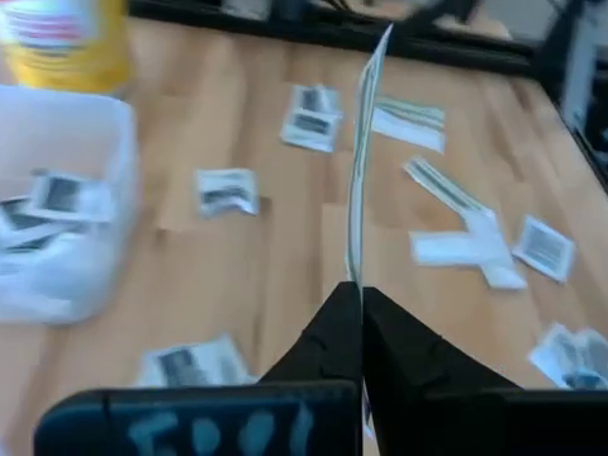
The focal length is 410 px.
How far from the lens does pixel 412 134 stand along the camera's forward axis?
17.45 inches

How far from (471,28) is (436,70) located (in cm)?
14.5

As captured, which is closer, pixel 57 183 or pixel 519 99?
pixel 57 183

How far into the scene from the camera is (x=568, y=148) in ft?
1.54

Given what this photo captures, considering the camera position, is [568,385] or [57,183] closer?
[568,385]

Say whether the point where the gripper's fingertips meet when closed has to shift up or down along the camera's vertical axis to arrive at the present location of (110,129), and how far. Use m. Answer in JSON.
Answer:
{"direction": "up", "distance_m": 0.091}

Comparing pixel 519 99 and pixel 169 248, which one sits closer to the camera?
pixel 169 248

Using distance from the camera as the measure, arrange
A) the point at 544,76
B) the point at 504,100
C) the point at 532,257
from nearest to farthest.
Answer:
the point at 532,257
the point at 504,100
the point at 544,76

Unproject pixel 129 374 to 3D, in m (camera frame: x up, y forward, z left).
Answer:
(-0.090, 0.255, 0.106)

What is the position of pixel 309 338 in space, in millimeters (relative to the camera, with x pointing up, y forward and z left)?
(-20, 75, -1)

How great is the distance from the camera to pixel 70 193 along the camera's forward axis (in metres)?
0.32

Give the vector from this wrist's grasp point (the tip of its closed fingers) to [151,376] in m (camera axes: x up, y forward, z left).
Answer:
(-0.071, 0.144, 0.109)

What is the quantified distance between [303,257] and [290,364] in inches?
10.25

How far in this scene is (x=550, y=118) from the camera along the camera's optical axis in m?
0.51

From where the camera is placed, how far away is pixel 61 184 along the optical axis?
0.32 m

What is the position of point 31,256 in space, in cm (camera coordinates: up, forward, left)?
(-1.9, 28.6, 18.5)

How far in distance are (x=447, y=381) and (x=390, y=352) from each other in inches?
0.58

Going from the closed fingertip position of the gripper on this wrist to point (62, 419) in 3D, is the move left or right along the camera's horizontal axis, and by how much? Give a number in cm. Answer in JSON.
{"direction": "left", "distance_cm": 3.8}

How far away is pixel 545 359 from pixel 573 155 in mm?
287

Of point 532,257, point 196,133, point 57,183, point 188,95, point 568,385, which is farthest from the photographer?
point 188,95

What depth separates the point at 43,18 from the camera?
0.33 meters

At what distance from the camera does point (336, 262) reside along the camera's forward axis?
0.33 m

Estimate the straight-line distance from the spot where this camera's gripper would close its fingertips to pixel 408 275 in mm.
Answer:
230

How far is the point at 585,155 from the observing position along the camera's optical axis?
0.47 metres

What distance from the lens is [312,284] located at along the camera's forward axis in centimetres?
31.2

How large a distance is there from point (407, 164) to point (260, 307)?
217 millimetres
